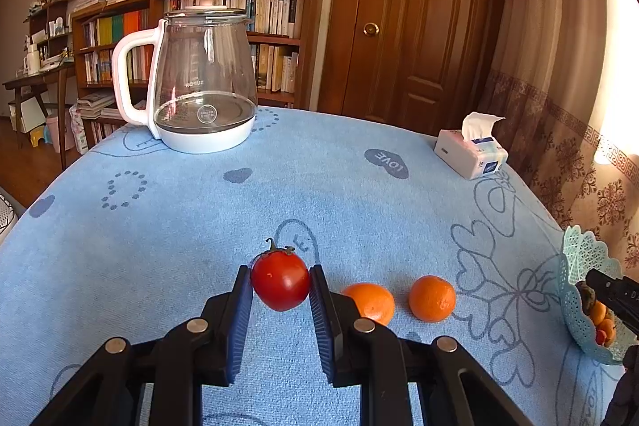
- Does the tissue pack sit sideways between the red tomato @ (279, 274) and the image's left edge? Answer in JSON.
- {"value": "no"}
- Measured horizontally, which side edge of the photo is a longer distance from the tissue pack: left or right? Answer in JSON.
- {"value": "left"}
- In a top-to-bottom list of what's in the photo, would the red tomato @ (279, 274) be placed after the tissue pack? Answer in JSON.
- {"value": "yes"}
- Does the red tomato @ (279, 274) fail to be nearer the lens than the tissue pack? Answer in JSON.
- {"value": "no"}
